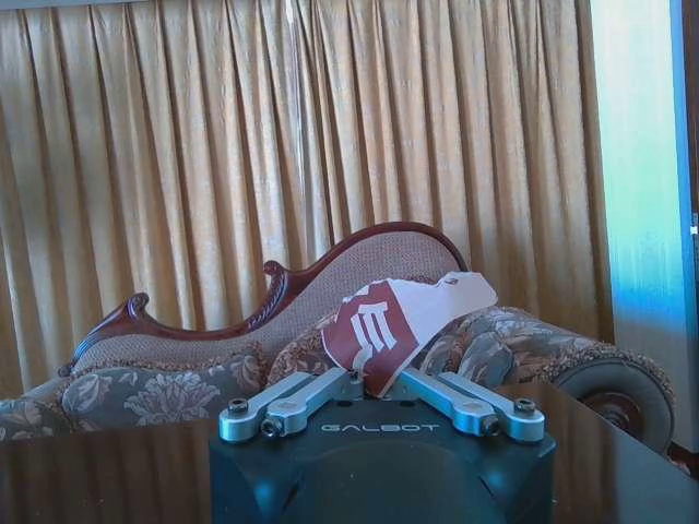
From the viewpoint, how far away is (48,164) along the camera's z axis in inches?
86.18

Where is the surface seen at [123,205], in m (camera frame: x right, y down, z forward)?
(-1.163, -0.309, 2.232)

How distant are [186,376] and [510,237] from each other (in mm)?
1798

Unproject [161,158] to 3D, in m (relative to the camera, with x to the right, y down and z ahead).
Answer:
(-0.961, -0.552, 2.219)

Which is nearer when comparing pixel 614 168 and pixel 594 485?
pixel 594 485

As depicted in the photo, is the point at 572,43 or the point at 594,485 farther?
the point at 572,43

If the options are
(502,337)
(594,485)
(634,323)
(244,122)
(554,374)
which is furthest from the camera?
(244,122)

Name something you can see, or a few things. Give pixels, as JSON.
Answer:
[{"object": "small red-and-white paper wrapper", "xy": [399, 325]}]

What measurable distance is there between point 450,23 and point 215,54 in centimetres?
126.1

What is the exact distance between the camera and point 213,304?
2264 millimetres

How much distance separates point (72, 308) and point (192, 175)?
963 millimetres

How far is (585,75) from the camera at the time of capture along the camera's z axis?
231.8 centimetres

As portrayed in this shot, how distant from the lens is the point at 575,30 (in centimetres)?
232.2

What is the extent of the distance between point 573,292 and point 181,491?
8.074 ft

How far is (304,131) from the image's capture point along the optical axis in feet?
7.361

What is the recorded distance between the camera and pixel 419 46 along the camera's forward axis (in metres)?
2.297

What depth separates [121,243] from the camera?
2252mm

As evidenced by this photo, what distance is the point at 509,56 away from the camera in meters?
2.320
